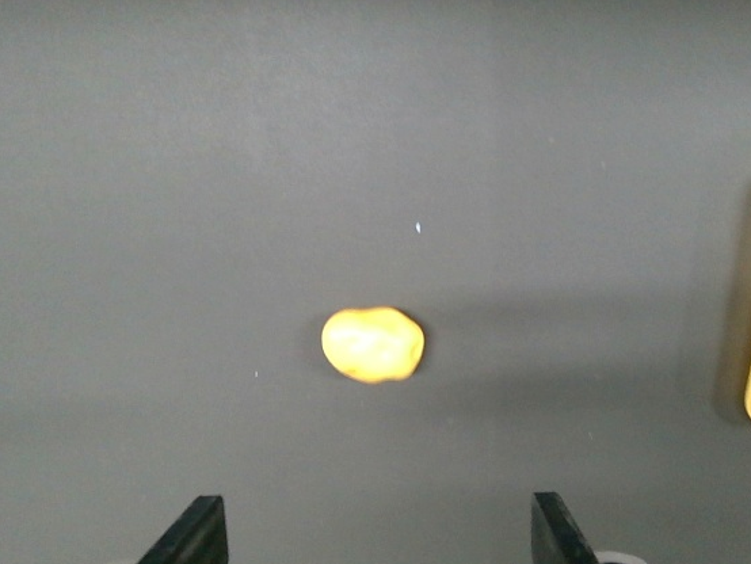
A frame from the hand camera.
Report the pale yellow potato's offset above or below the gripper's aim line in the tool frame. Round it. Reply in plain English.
That's 2 centimetres up, gripper frame.

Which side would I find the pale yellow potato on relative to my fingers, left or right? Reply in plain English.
Left, judging by the image.

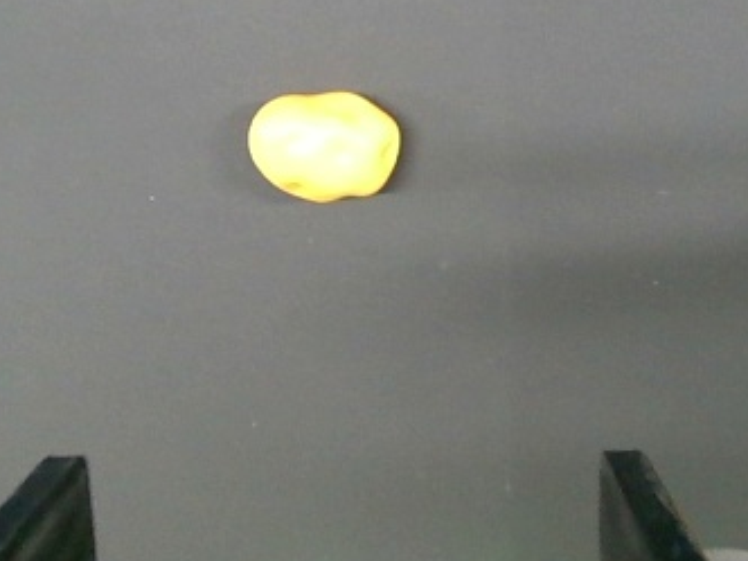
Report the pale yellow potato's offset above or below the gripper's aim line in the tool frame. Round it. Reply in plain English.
That's 5 centimetres up, gripper frame.

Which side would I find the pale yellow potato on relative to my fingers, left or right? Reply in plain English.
Left, judging by the image.

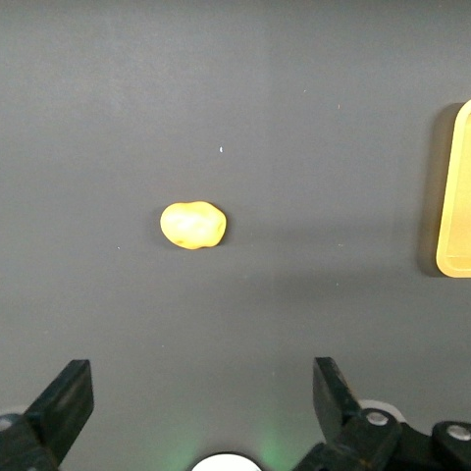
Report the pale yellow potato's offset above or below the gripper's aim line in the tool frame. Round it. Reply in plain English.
That's 5 centimetres up, gripper frame.

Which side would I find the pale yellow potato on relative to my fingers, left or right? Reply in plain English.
Left, judging by the image.

